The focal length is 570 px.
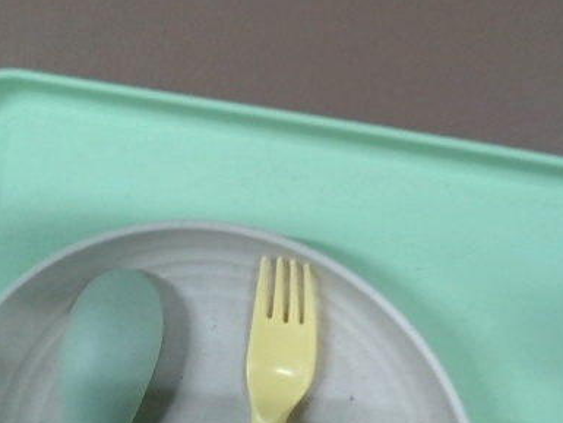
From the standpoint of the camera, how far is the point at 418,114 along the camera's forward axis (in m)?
0.21

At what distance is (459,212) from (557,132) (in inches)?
1.83

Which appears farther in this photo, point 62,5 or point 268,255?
point 62,5

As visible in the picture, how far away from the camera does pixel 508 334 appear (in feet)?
0.65

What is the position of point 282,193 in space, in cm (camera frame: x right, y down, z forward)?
(0.1, -0.6, 21.5)

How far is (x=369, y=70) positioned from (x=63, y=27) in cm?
12.3

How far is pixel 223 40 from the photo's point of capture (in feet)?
0.75

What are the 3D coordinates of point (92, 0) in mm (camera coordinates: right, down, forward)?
(-74, -82, 237)

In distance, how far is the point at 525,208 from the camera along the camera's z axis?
0.20 metres

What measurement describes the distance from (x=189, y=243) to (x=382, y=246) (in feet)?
0.23

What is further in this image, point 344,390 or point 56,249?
point 56,249

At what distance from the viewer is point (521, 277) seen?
198mm

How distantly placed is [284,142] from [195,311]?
71 mm

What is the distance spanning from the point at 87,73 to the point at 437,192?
14.5 centimetres

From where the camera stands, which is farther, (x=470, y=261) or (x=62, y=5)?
(x=62, y=5)

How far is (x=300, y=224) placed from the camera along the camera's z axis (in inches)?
8.39

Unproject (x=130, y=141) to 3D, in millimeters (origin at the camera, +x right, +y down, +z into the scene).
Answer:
(-58, -26, 227)

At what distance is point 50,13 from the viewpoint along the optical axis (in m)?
0.24

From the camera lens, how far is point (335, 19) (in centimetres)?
22.0

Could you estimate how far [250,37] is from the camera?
0.740 ft

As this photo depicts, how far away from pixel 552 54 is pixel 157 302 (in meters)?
0.17
